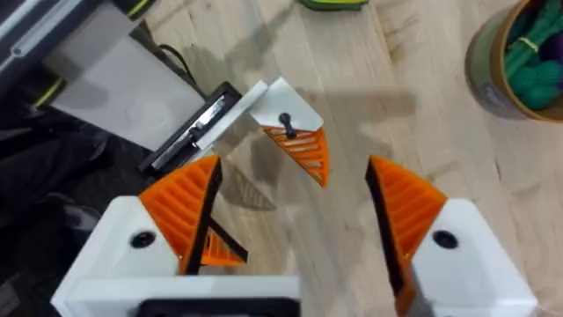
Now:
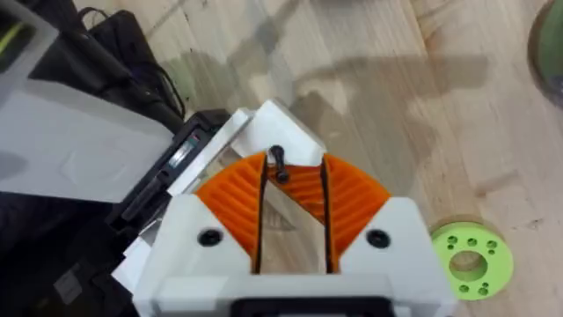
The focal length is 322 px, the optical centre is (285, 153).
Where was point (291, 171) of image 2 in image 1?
[296, 131]
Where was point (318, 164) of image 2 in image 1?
[316, 129]
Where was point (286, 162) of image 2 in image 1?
[291, 126]
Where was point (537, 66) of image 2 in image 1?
[471, 77]
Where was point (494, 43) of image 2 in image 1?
[441, 58]
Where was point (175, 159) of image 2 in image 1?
[205, 117]
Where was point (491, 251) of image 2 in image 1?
hidden
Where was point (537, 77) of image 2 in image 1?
[471, 86]
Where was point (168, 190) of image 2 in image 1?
[197, 143]
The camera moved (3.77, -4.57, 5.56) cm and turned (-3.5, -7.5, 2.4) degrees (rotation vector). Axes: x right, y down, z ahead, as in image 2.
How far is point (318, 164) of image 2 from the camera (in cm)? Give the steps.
In image 1: (316, 129)
Lens distortion: small
With the camera's turn undone = (316, 129) rotated by (3.5, 7.5, -2.4) degrees = (358, 106)
Disparity in y = 106 - 164 = -58 px
Pixels from centre = 106 - 153 = -47 px
Depth = (focal length * move down - pixels from centre * move ahead) / disparity = (322 * (-4.57) - (-47) * 5.56) / (-58) = (-1471.54 - (-261.32)) / (-58) = -1210.22 / (-58) = 20.9 cm
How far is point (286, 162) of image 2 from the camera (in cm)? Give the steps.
In image 1: (291, 126)
Lens distortion: small
With the camera's turn undone = (291, 126) rotated by (3.5, 7.5, -2.4) degrees = (332, 105)
Disparity in y = 105 - 162 = -57 px
Pixels from centre = 105 - 153 = -48 px
Depth = (focal length * move down - pixels from centre * move ahead) / disparity = (322 * (-4.57) - (-48) * 5.56) / (-57) = (-1471.54 - (-266.88)) / (-57) = -1204.66 / (-57) = 21.1 cm
